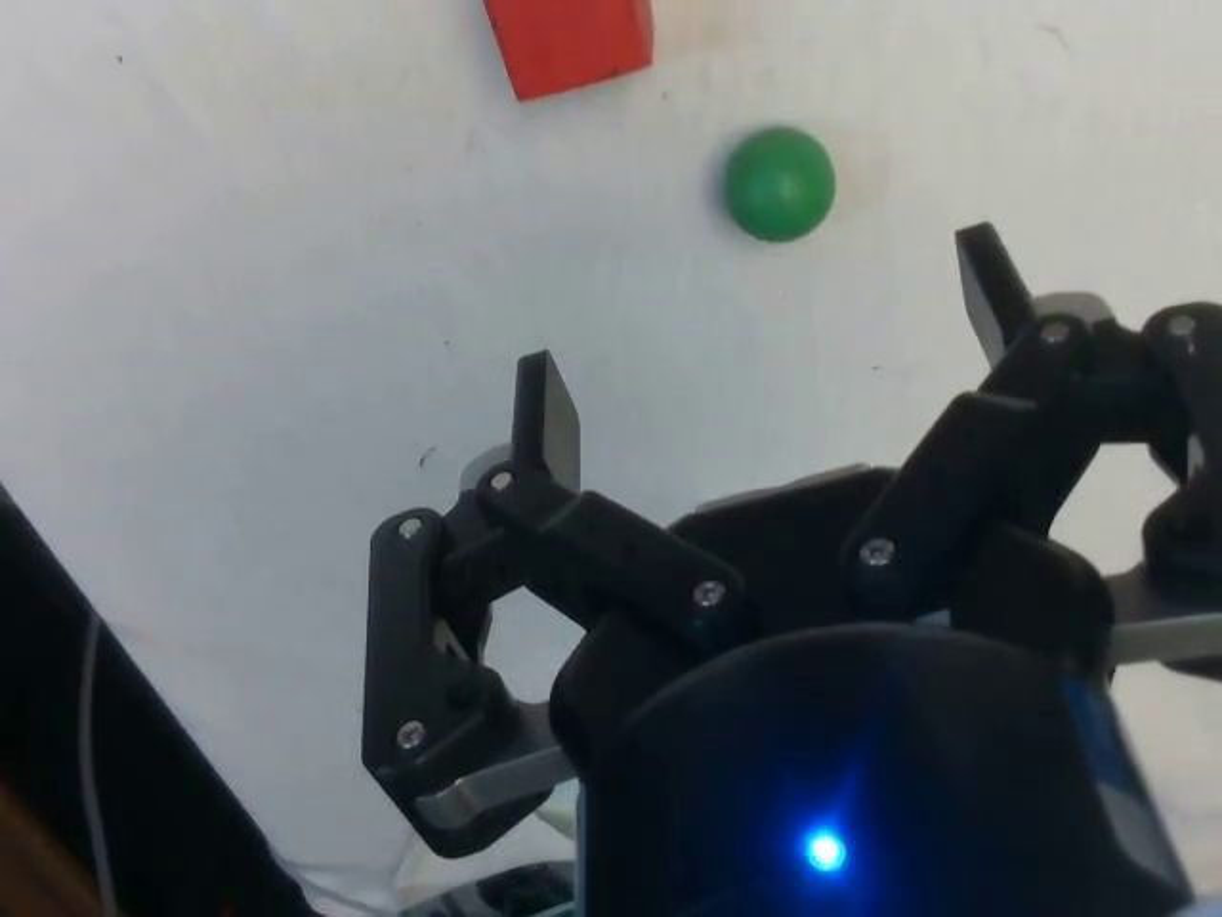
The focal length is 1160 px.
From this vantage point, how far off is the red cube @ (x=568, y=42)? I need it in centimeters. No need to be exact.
Approximately 40 cm.
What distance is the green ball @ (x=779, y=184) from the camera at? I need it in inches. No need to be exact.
Approximately 17 in.
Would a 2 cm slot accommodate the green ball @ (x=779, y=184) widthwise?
No.
